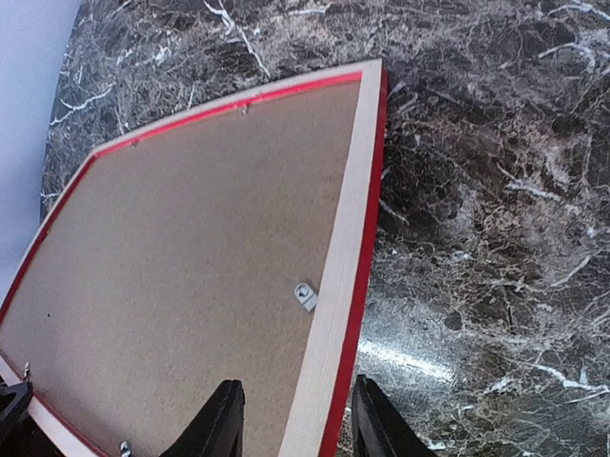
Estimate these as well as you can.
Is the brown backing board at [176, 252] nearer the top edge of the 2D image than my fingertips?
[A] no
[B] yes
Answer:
B
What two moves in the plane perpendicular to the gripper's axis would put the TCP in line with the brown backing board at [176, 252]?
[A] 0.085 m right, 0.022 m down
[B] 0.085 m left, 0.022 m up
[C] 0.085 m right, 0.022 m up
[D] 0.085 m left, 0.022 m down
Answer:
D
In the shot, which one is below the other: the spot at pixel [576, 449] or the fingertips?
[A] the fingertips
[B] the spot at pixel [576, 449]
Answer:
B
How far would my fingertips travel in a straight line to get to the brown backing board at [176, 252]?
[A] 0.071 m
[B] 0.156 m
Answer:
B
